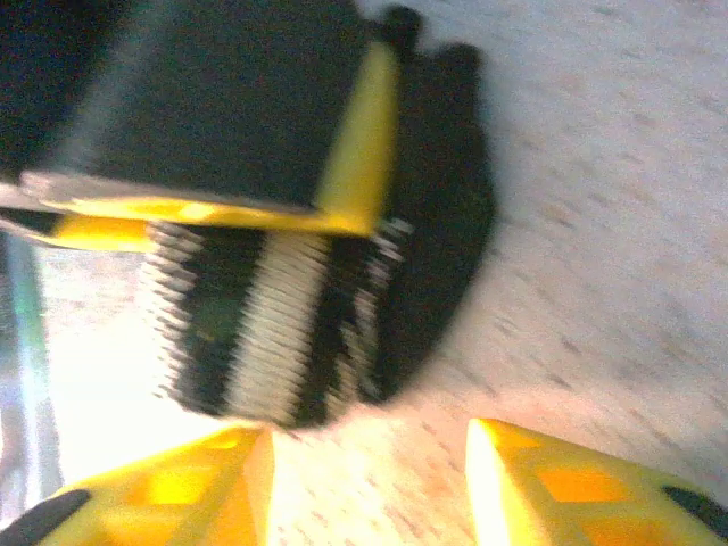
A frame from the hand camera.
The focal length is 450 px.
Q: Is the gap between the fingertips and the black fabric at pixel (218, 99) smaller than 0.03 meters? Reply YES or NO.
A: NO.
